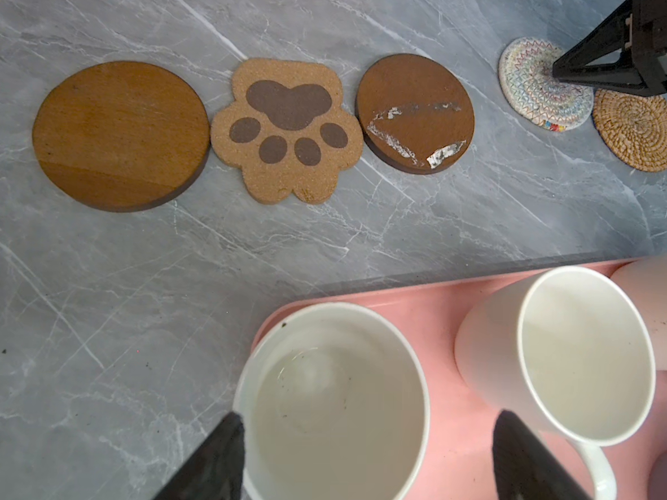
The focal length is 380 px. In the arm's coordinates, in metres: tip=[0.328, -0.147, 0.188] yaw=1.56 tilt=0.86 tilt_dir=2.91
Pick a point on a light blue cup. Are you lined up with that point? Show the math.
Light blue cup: pixel (333, 395)
Going straight down, the gripper lands at: (304, 400)
Gap right in the image ≈ 0.020 m
Gap up in the image ≈ 0.002 m
Image right, in the arm's axes = (cos(yaw), sin(yaw)) = (cos(1.56), sin(1.56)) = (0.011, 1.000)
Image up, in the arm's axes = (-sin(yaw), cos(yaw)) = (-1.000, 0.011)
Move = gap right · image right + gap up · image up = 0.020 · (0.011, 1.000) + 0.002 · (-1.000, 0.011) = (-0.002, 0.020) m
Target = tip + move = (0.328, -0.147) + (-0.002, 0.020) = (0.326, -0.127) m
Length of the move = √((-0.002)² + 0.020²) = 0.02010 m
Lined up (within 0.02 m)? 0.02010 ≥ 0.02, so no
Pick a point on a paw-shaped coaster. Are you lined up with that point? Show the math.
Paw-shaped coaster: pixel (288, 134)
Going straight down, the gripper lands at: (304, 400)
Gap right in the image ≈ -0.022 m
Gap up in the image ≈ 0.182 m
Image right, in the arm's axes = (cos(yaw), sin(yaw)) = (cos(1.56), sin(1.56)) = (0.011, 1.000)
Image up, in the arm's axes = (-sin(yaw), cos(yaw)) = (-1.000, 0.011)
Move = gap right · image right + gap up · image up = -0.022 · (0.011, 1.000) + 0.182 · (-1.000, 0.011) = (-0.182, -0.020) m
Target = tip + move = (0.328, -0.147) + (-0.182, -0.020) = (0.146, -0.167) m
Length of the move = √((-0.182)² + (-0.020)²) = 0.183 m
Lined up (within 0.02 m)? 0.183 ≥ 0.02, so no
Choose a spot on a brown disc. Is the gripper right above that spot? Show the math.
Brown disc: pixel (118, 136)
Going straight down, the gripper lands at: (304, 400)
Gap right in the image ≈ -0.138 m
Gap up in the image ≈ 0.163 m
Image right, in the arm's axes = (cos(yaw), sin(yaw)) = (cos(1.56), sin(1.56)) = (0.011, 1.000)
Image up, in the arm's axes = (-sin(yaw), cos(yaw)) = (-1.000, 0.011)
Move = gap right · image right + gap up · image up = -0.138 · (0.011, 1.000) + 0.163 · (-1.000, 0.011) = (-0.165, -0.136) m
Target = tip + move = (0.328, -0.147) + (-0.165, -0.136) = (0.163, -0.283) m
Length of the move = √((-0.165)² + (-0.136)²) = 0.214 m
Lined up (within 0.02 m)? 0.214 ≥ 0.02, so no
